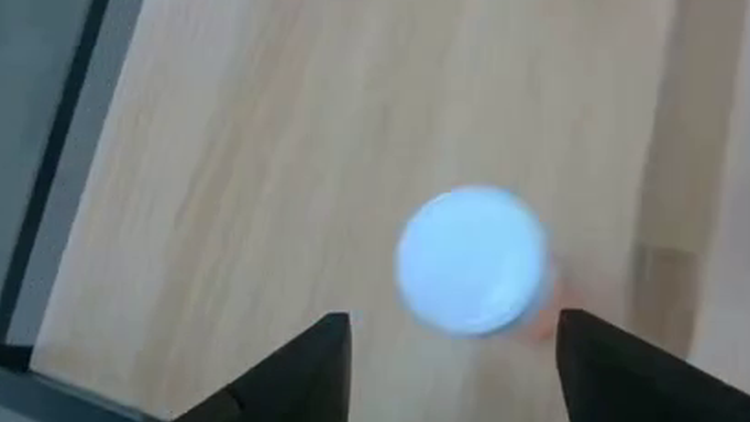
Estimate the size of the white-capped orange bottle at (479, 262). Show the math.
Actual size: about 2.8 cm
Opposite edges: (395, 262), (554, 262)
Apparent size = 554 - 395 = 159 px
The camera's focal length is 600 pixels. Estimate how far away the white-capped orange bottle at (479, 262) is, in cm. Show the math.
Distance = focal length * actual size / apparent size = 600 * 2.8 / 159 = 10.6 cm
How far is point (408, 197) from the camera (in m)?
0.177
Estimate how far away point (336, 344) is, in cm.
9.1
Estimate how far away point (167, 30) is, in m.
0.223
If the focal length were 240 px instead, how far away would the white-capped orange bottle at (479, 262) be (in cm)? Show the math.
Distance = focal length * actual size / apparent size = 240 * 2.8 / 159 = 4.2 cm
